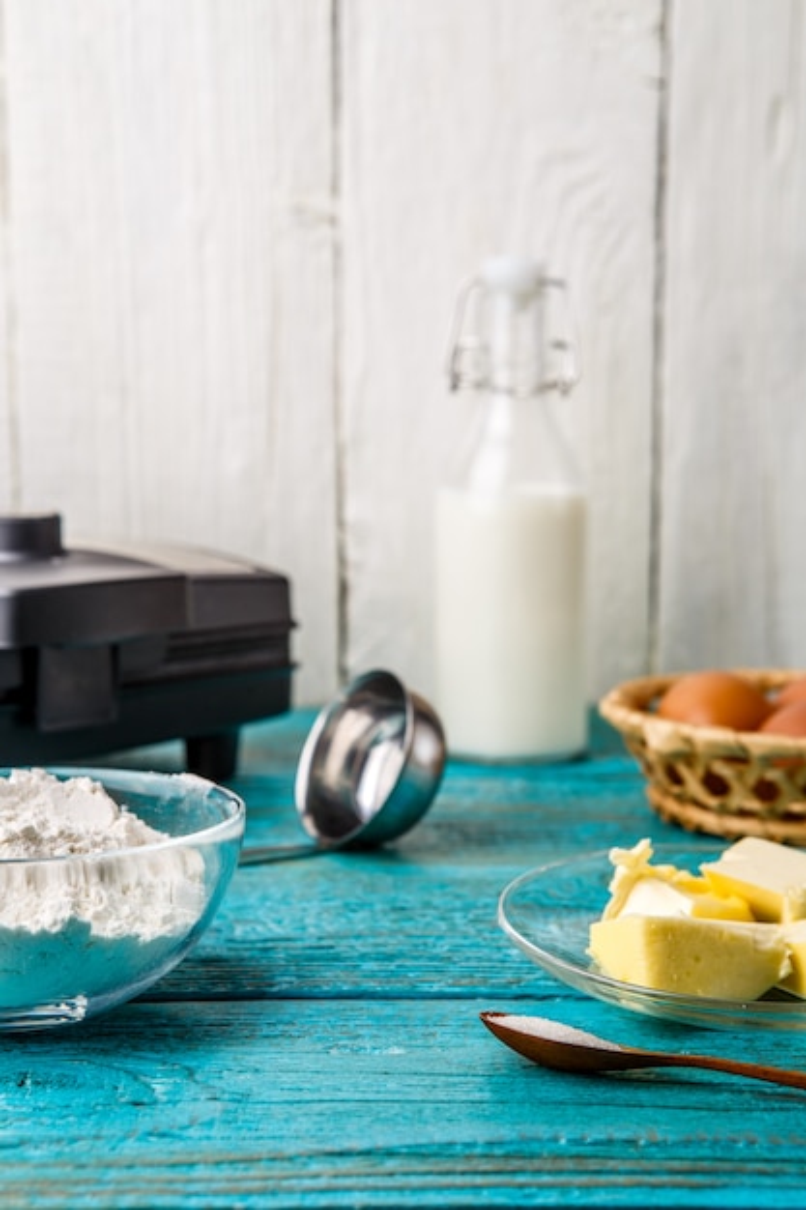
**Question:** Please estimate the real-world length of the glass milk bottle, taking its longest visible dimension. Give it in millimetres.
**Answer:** 254 mm

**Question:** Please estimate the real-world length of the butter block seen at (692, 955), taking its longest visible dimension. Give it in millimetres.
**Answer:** 69 mm

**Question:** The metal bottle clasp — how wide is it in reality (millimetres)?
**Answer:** 65 mm

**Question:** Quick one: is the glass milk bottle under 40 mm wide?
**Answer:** no

